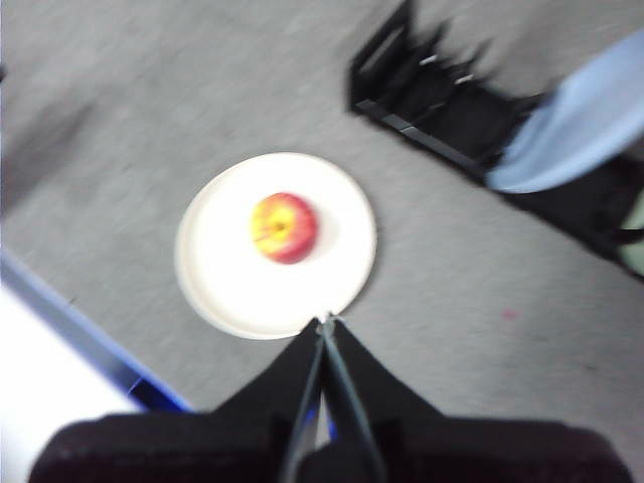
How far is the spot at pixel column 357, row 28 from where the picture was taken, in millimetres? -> 591 millimetres or so.
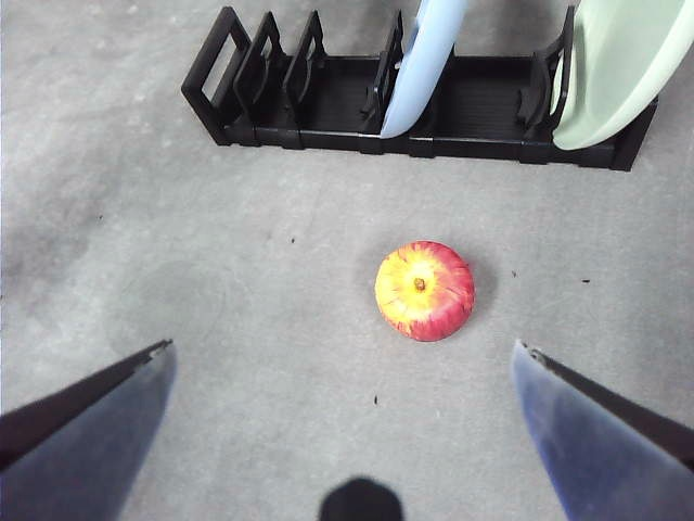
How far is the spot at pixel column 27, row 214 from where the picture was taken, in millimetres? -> 533 millimetres or so.
